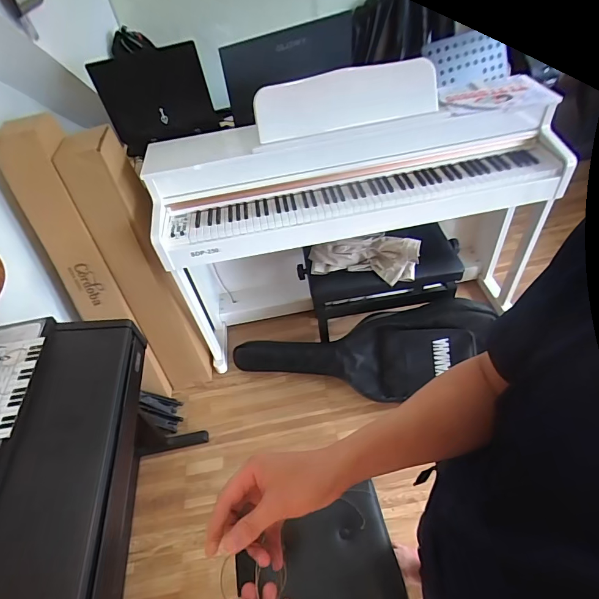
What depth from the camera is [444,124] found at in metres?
1.21

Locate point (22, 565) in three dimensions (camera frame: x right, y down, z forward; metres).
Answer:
(-0.497, 0.477, 0.693)

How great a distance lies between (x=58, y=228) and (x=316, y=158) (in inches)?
35.21

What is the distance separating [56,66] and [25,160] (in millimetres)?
466

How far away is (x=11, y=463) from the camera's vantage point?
75.7 centimetres

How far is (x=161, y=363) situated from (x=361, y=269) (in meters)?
0.92

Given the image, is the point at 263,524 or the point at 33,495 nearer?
the point at 263,524

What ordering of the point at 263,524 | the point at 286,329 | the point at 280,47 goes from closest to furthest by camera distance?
the point at 263,524, the point at 280,47, the point at 286,329

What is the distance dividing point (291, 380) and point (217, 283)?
60.7cm

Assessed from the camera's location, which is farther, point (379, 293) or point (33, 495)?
point (379, 293)

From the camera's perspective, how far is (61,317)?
1.40m

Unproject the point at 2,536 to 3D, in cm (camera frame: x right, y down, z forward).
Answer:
(-54.0, 43.1, 70.0)

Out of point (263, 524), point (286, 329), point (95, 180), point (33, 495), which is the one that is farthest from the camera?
point (286, 329)

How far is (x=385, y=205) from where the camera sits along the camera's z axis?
121.7 cm

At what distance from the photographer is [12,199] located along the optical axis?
4.059 ft

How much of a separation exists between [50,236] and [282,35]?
107.0cm

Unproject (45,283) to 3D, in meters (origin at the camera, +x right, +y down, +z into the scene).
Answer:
(-0.894, -0.057, 1.358)

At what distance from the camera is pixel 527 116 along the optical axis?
3.970ft

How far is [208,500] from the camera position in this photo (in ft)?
4.60

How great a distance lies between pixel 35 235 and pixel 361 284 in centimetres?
111.5

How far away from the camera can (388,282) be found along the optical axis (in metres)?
1.30

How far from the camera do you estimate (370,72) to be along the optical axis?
1.13 m
